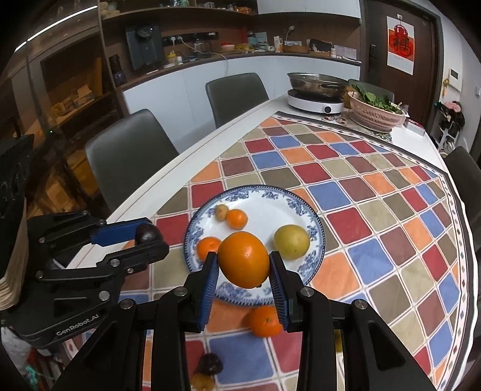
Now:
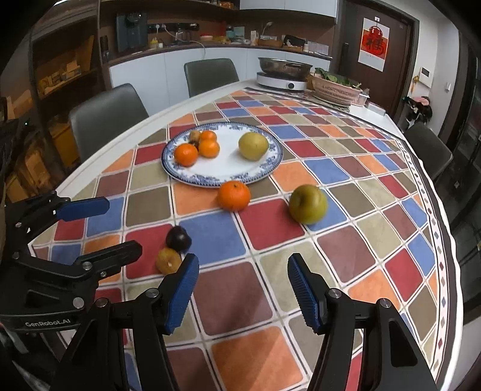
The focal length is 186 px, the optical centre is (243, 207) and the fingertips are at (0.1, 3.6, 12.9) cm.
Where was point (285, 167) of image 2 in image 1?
[327, 264]
